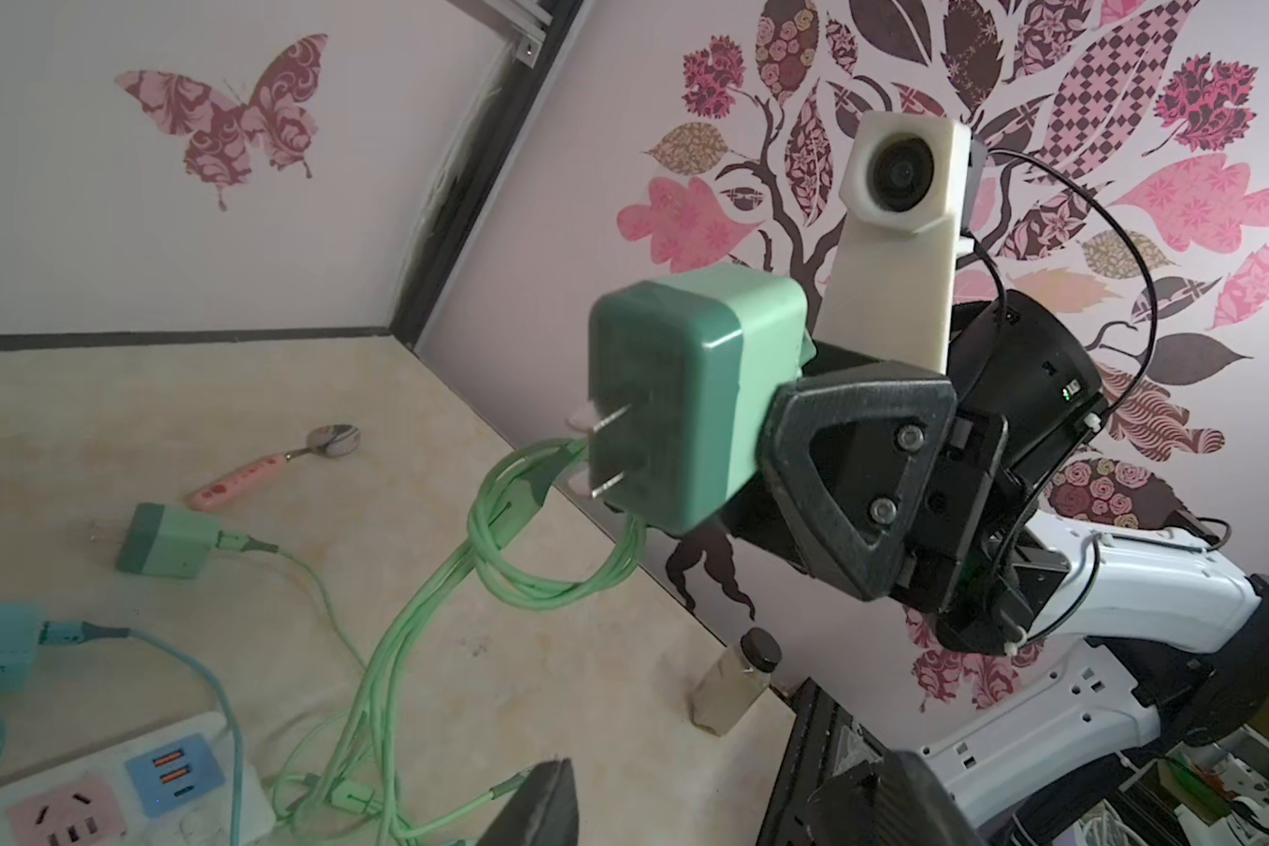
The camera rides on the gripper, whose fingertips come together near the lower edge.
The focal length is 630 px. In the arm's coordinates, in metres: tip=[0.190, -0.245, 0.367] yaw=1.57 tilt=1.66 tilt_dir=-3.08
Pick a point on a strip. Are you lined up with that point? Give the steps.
Strip: pixel (58, 836)
Going straight down, the gripper lands: below the picture
Offset right in the picture: about -0.159 m
Offset up in the picture: about 0.139 m
Picture right, in the arm's axes = (cos(yaw), sin(yaw)) = (cos(1.57), sin(1.57)) = (0.001, 1.000)
Picture up, in the arm's axes = (-sin(yaw), cos(yaw)) = (-1.000, 0.001)
Move = offset right * picture right + offset up * picture up = -0.159 * (0.001, 1.000) + 0.139 * (-1.000, 0.001) = (-0.139, -0.159) m
Goal = tip + move = (0.190, -0.245) + (-0.139, -0.159) = (0.051, -0.404) m
Length of the move = sqrt((-0.139)^2 + (-0.159)^2) = 0.211 m
Lined up (within 0.02 m)? 0.211 >= 0.02, so no
